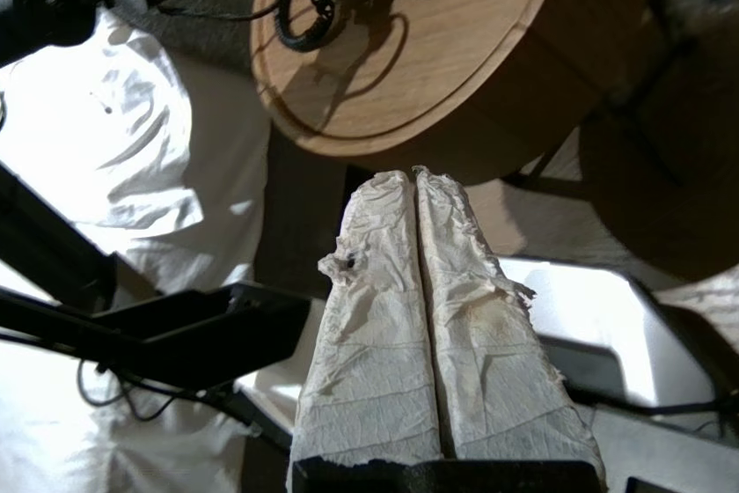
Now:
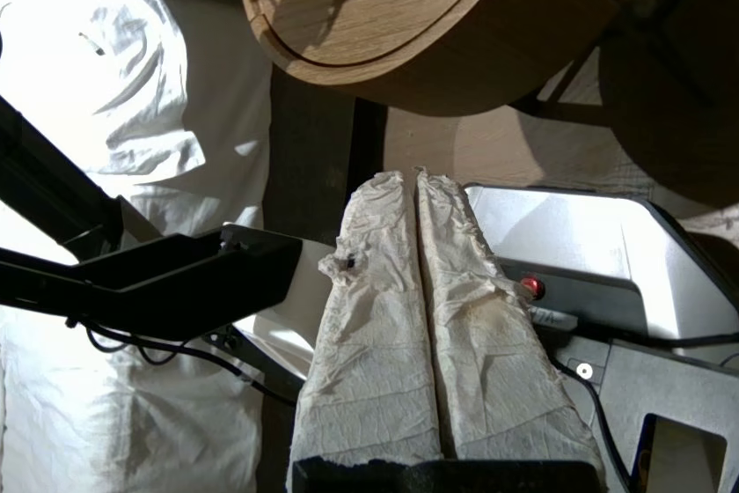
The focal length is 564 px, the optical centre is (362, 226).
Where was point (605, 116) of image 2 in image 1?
[584, 191]
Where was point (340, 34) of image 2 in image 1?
[347, 110]
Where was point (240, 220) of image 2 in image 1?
[233, 277]
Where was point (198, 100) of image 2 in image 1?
[199, 160]
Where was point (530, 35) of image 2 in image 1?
[521, 119]
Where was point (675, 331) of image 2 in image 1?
[652, 399]
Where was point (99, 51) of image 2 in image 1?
[108, 109]
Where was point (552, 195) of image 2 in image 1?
[535, 265]
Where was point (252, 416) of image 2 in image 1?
[232, 477]
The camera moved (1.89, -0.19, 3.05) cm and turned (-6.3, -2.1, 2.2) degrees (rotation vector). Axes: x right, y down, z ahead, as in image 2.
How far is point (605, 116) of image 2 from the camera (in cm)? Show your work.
Same point in image 1: (584, 191)
Lens distortion: small
Without the rotation = (584, 191) rotated by (6.3, 2.1, -2.2) degrees = (609, 118)
Disparity in x = 609 - 605 = 4 px, too small to triangulate
Depth by eye: about 93.8 cm
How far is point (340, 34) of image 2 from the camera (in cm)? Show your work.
Same point in image 1: (347, 110)
Lens distortion: small
Without the rotation = (347, 110) rotated by (6.3, 2.1, -2.2) degrees = (362, 44)
Disparity in x = 362 - 340 = 22 px
Pixels from centre = 362 - 362 = 0 px
Depth = (focal length * move right - pixels from centre * move ahead) / disparity = (564 * 1.89 - 0 * 3.05) / 22 = (1065.96 - 0) / 22 = 1065.96 / 22 = 48.5 cm
